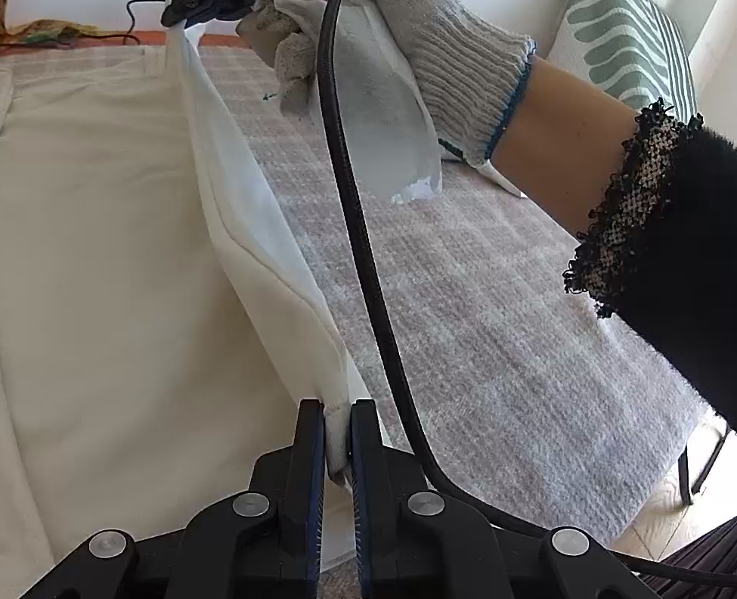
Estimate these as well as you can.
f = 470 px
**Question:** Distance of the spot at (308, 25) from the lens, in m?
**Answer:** 0.186 m

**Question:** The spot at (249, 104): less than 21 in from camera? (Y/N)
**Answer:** Y

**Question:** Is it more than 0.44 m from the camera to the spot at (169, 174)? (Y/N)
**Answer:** N

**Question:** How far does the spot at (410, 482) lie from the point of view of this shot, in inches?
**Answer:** 3.5 in

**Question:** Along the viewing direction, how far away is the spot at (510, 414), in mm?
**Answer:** 228 mm

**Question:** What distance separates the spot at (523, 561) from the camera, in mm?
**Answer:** 67 mm

